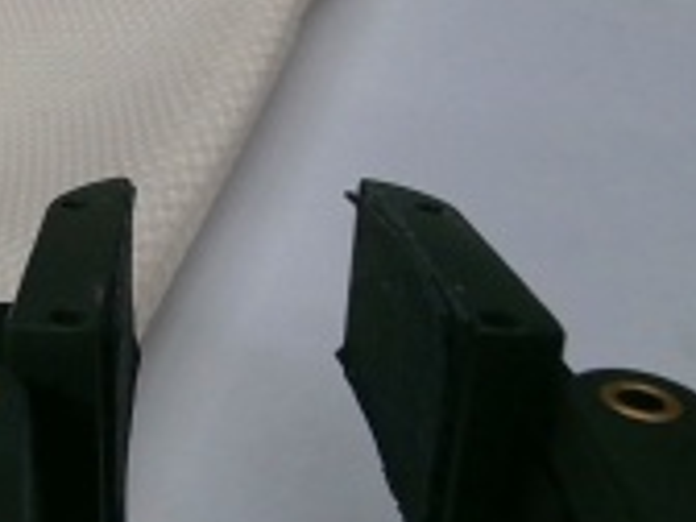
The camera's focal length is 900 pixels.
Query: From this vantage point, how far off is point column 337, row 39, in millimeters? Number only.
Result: 269
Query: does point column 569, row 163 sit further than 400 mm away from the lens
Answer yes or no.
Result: no
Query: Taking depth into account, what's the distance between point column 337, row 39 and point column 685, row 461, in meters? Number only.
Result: 0.214
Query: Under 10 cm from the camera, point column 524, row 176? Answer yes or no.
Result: no
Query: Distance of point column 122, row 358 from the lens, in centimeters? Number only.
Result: 8.7
